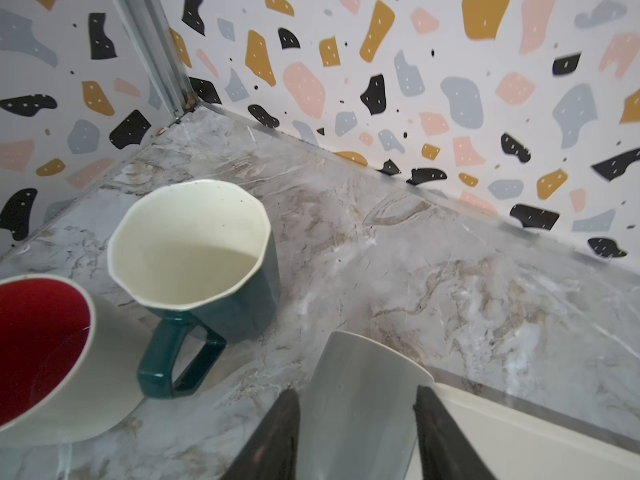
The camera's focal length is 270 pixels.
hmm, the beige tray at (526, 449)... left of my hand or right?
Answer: Right, that's it.
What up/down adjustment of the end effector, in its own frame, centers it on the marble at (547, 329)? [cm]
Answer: The gripper should go 10.5 cm down.
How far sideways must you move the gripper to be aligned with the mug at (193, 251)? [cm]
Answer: Probably 12.2 cm left.
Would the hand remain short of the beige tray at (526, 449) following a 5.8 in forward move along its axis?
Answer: No
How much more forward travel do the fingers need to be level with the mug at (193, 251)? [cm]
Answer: I'd say 11.3 cm.
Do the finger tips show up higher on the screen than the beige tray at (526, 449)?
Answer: Yes.
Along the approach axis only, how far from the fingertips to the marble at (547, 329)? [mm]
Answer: 151 mm.
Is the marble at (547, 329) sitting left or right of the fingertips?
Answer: Going by the photo, right.
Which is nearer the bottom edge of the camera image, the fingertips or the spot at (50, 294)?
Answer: The fingertips are closer to the bottom edge than the spot at (50, 294).
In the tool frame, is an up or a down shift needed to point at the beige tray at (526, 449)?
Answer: Go down.
